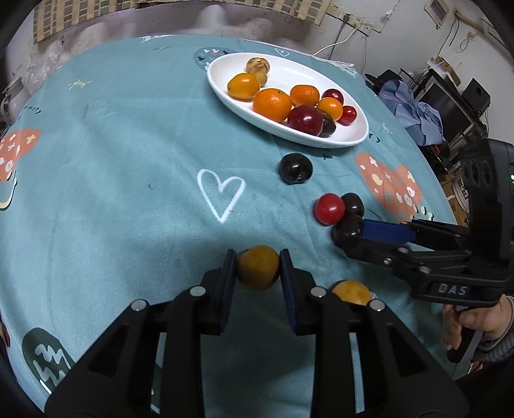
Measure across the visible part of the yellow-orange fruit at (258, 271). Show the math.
Physical size ≈ 2.7 cm
Opposite edges: (258, 245), (258, 291)
Size in pixels = 291 - 245 = 46 px
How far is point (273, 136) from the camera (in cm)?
21.8
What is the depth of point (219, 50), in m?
0.304
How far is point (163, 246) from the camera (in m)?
0.131
